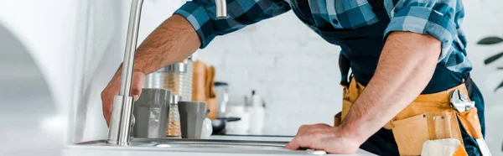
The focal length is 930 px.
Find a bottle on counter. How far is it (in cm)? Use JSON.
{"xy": [256, 114], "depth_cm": 383.4}
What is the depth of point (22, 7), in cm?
171.8
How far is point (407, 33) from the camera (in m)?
2.161
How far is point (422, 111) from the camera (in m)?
2.468
